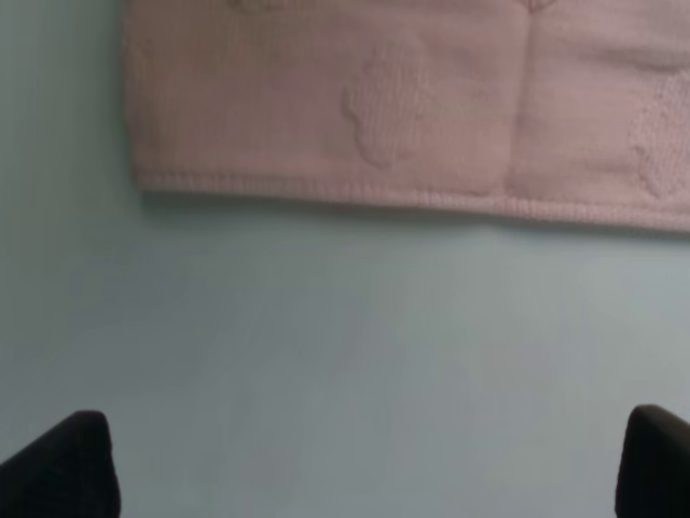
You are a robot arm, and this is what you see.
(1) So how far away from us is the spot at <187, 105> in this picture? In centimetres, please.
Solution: 19.4 cm
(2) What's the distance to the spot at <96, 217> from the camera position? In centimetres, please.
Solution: 20.8 cm
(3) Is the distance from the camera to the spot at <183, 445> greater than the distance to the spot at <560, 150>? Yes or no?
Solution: yes
